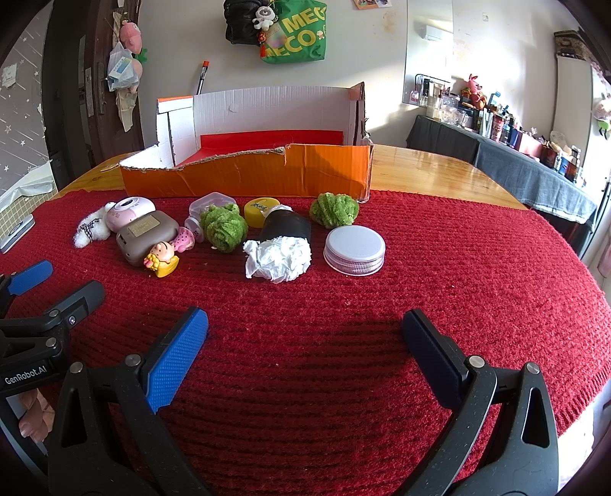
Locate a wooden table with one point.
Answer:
(438, 168)

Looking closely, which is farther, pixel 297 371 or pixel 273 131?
pixel 273 131

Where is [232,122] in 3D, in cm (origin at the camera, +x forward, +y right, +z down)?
(34.2, -12.5, -21.3)

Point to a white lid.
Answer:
(354, 248)

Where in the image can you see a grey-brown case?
[147, 233]

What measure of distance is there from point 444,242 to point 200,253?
7.33 inches

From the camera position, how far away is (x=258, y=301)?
0.120 meters

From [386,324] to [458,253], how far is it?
100mm

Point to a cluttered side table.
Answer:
(534, 165)

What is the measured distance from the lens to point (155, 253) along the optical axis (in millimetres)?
120

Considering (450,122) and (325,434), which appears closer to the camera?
(325,434)

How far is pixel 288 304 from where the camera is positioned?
12.0 cm

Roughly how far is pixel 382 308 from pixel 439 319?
0.035 meters

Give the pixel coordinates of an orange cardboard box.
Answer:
(244, 179)

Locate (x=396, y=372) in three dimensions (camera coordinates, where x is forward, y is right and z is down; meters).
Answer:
(0.091, 0.041, 0.056)

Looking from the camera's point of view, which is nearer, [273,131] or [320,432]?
[320,432]

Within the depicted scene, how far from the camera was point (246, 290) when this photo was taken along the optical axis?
4.94 inches

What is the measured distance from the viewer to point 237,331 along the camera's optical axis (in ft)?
0.342

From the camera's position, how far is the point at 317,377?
89mm

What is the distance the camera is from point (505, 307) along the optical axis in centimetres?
11.4

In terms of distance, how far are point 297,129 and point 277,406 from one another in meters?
0.397

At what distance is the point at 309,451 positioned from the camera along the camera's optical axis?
0.203ft
